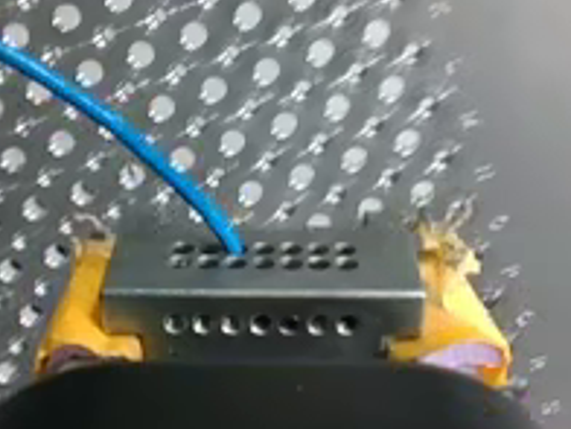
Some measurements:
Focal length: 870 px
Q1. Compare the depth of the spot at pixel (485,252) and the spot at pixel (170,337); which is closer to the camera?
A1. spot at pixel (170,337)

Q2. What distance is the spot at pixel (339,237) from the camera at? I need it in inches. Just the number.
A2. 5.3

Q3. From the camera, how far is the spot at pixel (91,1)? I need it in inches. Just the number.
A3. 11.9

Q4. Range to the spot at pixel (458,21)? I need it in inches. Just the number.
A4. 11.8

Q5. Determine whether the spot at pixel (77,290) is positioned at a distance of less than 4 inches from the camera.
A5. no

Q6. Give the depth of the spot at pixel (420,380) relative to the camera. I need it in inches. Just the number.
A6. 3.6

